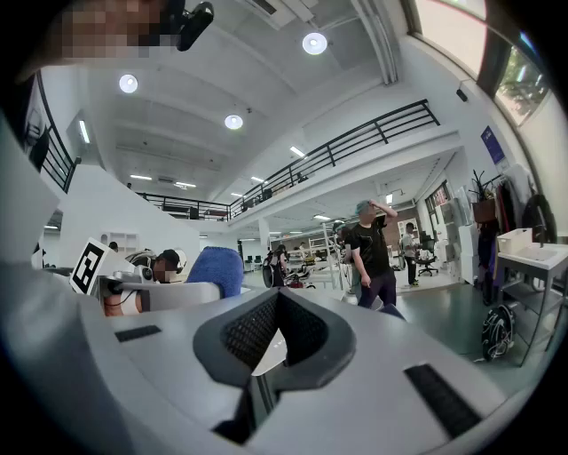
measured depth of the point at (x=164, y=171)	5.5 meters
measured depth of the point at (x=326, y=189)	3.0 meters
depth to the point at (x=367, y=165)	2.3 meters
range to the point at (x=317, y=161)	3.4 meters
the point at (x=201, y=171) depth	6.3 meters
estimated depth of the point at (x=214, y=152)	5.2 meters
the point at (x=264, y=197) z distance from camera	4.8 meters
distance the point at (x=264, y=197) to the point at (x=164, y=171)	6.0 meters
